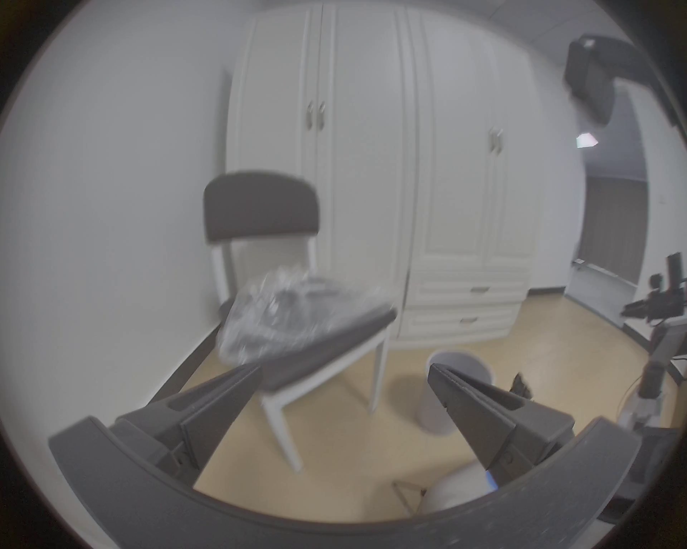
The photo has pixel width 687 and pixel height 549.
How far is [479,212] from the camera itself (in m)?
0.690

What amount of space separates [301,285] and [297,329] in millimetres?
180

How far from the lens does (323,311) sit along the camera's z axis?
1.186ft

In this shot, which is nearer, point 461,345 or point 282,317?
point 282,317

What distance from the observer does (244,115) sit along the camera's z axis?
0.567 metres

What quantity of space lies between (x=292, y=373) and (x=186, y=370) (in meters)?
0.803

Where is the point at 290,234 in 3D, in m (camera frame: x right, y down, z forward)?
(-0.181, -0.140, 0.615)

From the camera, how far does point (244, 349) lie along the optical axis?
0.853ft

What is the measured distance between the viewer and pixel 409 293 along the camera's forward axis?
0.808 meters

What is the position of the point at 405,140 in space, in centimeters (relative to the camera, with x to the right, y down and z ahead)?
(24.3, -52.9, 60.5)

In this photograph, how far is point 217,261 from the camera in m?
0.478

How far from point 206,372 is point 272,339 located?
0.777m

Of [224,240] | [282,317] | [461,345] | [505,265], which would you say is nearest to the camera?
[282,317]

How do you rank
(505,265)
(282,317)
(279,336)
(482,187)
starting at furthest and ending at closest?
(505,265), (482,187), (282,317), (279,336)

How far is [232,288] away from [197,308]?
0.732 feet

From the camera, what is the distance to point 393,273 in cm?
79.0

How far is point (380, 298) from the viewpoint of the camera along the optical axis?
1.381 ft

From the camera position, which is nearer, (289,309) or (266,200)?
(289,309)

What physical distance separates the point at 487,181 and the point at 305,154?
790mm

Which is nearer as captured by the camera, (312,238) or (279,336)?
(279,336)

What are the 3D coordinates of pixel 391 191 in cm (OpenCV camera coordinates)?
(19.2, -33.0, 67.8)

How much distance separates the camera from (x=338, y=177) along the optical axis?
66.4 cm

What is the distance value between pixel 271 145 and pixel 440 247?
820 millimetres
